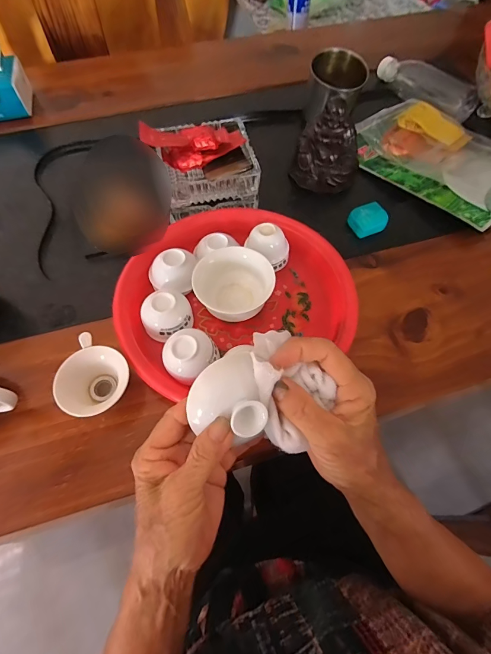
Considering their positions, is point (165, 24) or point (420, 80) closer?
point (420, 80)

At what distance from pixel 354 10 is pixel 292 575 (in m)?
1.541

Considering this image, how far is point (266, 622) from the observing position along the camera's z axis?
311 millimetres

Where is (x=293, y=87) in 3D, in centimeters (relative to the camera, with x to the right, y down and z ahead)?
(8.4, -42.2, 61.5)

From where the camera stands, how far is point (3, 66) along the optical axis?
1.758 feet

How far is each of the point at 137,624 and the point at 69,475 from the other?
13.9 centimetres

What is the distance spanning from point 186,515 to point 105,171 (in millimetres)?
480

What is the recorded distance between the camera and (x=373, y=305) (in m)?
0.397

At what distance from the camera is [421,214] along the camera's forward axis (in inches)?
18.41

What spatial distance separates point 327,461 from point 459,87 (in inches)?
24.63

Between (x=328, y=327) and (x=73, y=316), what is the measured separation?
288mm

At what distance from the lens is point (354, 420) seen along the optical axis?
0.240 metres

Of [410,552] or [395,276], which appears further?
[395,276]

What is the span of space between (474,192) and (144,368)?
1.538 feet

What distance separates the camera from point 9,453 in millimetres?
329

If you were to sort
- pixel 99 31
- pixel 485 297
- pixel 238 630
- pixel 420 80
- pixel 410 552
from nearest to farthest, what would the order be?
1. pixel 410 552
2. pixel 238 630
3. pixel 485 297
4. pixel 420 80
5. pixel 99 31

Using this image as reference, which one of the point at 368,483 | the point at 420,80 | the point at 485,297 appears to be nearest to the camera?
the point at 368,483

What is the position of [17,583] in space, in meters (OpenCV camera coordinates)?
(-0.563, 0.634, 0.861)

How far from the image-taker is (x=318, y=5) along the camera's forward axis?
3.536ft

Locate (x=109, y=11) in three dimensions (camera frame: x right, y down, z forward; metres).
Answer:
(-0.489, -1.134, 1.251)

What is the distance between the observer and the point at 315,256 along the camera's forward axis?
41.3cm

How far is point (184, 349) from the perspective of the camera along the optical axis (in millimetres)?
330

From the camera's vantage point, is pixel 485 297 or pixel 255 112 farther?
pixel 255 112
